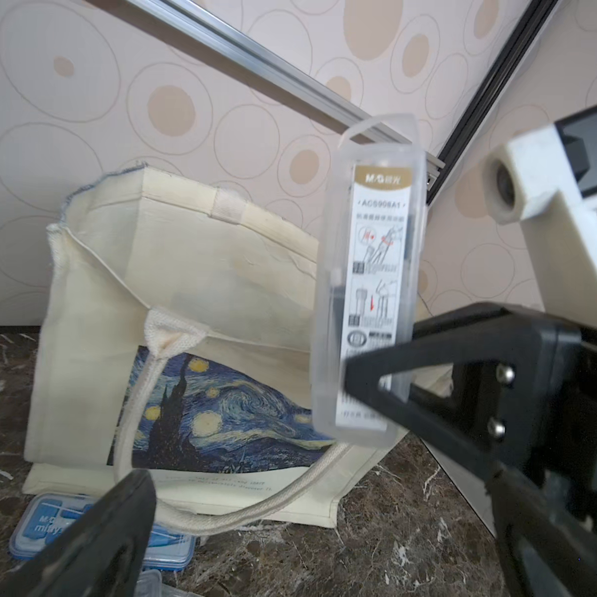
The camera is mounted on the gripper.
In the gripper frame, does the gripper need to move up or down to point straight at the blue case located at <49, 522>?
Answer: down
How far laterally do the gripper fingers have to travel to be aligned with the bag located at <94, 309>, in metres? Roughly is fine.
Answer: 0.16 m left
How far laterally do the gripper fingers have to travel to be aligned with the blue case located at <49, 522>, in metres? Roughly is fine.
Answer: 0.25 m left
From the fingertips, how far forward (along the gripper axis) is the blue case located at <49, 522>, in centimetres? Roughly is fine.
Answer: 13 cm
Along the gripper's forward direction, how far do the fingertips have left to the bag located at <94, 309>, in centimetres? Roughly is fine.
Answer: 15 cm
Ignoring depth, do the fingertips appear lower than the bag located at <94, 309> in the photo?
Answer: yes
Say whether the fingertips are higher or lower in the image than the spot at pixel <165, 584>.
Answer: higher
